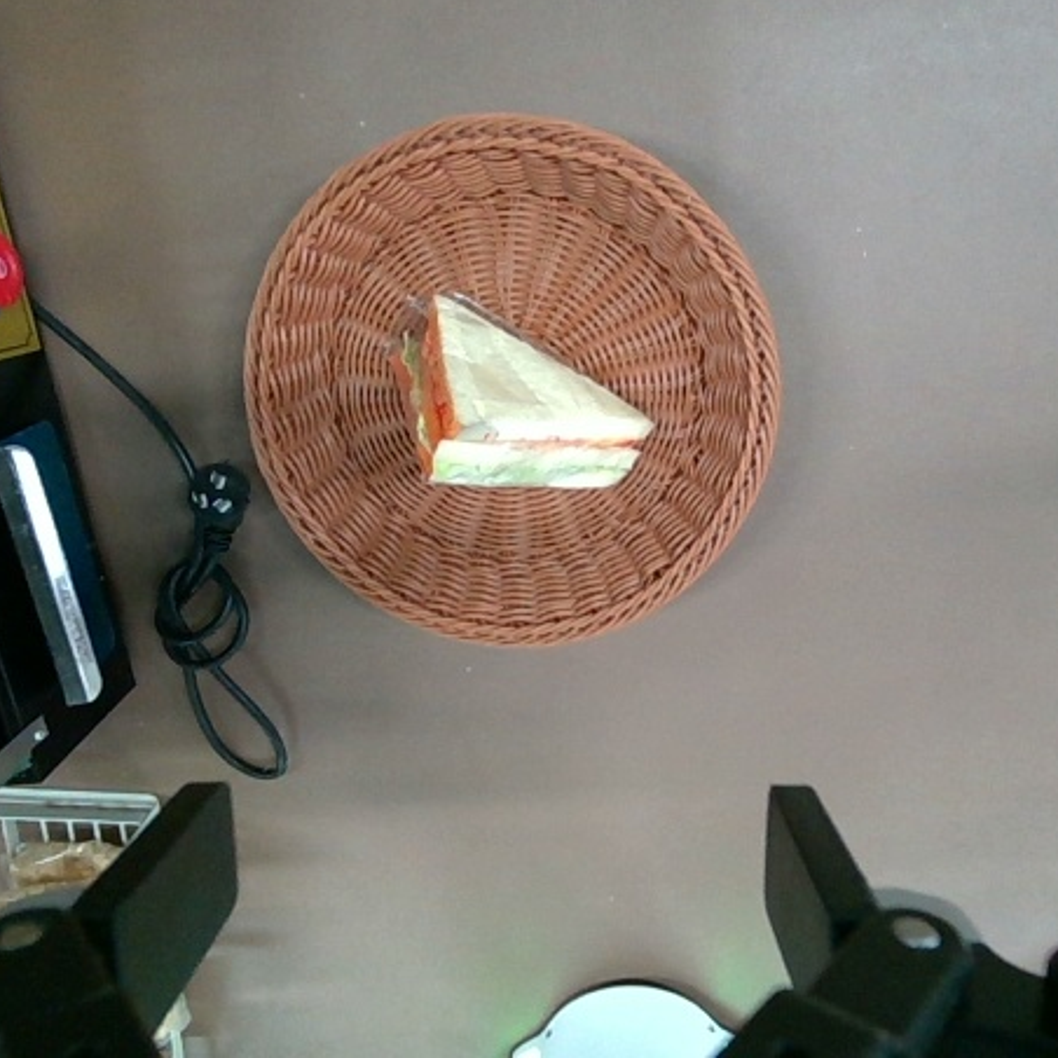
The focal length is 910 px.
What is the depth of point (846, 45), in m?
0.485
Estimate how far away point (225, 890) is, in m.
0.144
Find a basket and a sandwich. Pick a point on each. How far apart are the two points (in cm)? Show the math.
Basket: at (616, 202), depth: about 48.3 cm
Sandwich: at (523, 403), depth: about 45.4 cm
Offset across the image: about 12.1 cm
Depth offset = 48.3 - 45.4 = 2.9 cm
Total distance = sqrt(offset across the image^2 + depth offset^2) = sqrt(12.1^2 + 2.9^2) = 12.4 cm
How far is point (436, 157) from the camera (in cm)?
46.8
